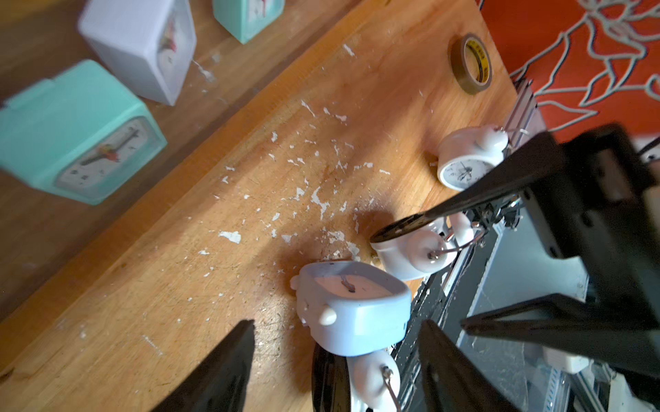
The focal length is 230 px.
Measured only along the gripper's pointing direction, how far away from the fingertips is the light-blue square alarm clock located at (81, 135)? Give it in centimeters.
5.0 cm
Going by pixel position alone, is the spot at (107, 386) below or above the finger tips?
below
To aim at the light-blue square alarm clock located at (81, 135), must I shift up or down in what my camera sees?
up
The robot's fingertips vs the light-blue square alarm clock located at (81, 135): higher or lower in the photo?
lower
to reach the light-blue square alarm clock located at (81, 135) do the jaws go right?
no
